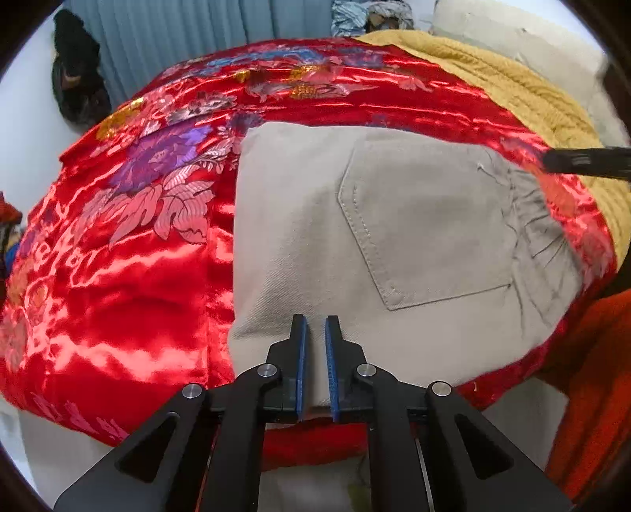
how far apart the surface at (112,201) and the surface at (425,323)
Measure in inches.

about 13.6 inches

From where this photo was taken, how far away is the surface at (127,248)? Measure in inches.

about 6.9 inches

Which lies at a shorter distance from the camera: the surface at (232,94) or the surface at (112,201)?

the surface at (112,201)

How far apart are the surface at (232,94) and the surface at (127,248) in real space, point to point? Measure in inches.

about 13.5 inches

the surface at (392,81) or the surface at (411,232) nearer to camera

the surface at (411,232)

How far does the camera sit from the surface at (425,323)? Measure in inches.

about 4.7 inches

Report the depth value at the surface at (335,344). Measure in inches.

about 3.7 inches

